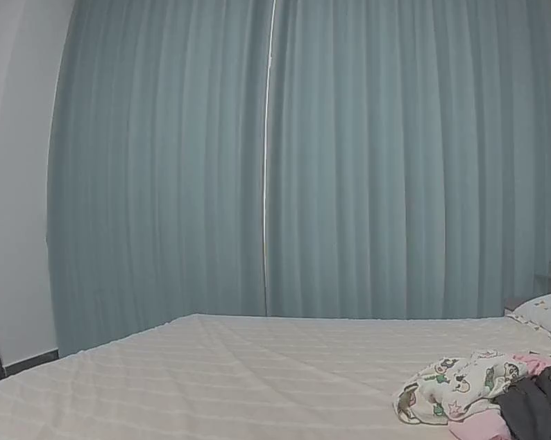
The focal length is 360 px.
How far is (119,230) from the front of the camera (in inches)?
92.99

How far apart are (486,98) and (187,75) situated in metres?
1.770

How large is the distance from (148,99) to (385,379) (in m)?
2.223

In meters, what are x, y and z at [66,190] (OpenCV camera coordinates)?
(-1.484, -0.239, 2.519)

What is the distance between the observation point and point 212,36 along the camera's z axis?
7.352ft

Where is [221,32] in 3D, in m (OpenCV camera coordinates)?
(-0.378, -1.165, 2.225)

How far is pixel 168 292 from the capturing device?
2234mm

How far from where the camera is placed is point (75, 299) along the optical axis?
8.117ft

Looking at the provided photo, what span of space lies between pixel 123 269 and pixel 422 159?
194.8cm

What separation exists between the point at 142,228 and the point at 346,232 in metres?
1.271

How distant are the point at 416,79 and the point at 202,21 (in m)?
1.389

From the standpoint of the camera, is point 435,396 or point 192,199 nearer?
point 435,396

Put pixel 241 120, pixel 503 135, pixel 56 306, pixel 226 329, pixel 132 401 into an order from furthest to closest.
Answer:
pixel 56 306, pixel 241 120, pixel 503 135, pixel 226 329, pixel 132 401

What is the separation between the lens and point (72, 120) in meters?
2.537

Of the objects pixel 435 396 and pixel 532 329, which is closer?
pixel 435 396

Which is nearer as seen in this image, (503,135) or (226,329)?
(226,329)

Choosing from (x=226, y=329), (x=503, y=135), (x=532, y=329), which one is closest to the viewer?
(x=532, y=329)

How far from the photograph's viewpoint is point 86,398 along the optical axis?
752 mm

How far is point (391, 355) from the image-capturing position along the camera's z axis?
3.215 ft

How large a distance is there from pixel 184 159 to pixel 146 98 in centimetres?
51.6

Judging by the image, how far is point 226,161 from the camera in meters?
2.149

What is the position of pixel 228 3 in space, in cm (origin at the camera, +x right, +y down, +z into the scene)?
(-35.3, -137.2, 223.1)

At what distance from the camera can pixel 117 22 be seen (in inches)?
97.83
